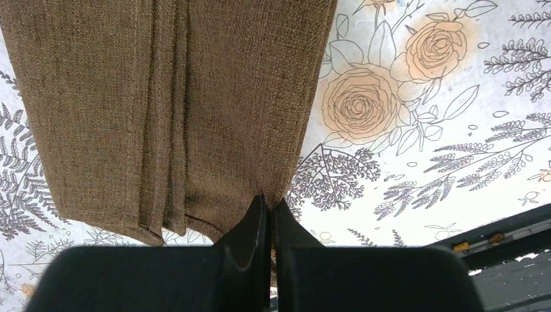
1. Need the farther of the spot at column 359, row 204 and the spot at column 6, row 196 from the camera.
Of the spot at column 359, row 204 and the spot at column 6, row 196, the more distant from the viewpoint is the spot at column 6, row 196.
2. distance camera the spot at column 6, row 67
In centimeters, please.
Judging by eye, the spot at column 6, row 67 is 16.5 cm from the camera.
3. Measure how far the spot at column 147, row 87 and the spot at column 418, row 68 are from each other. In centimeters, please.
The distance from the spot at column 147, row 87 to the spot at column 418, row 68 is 12.9 cm.
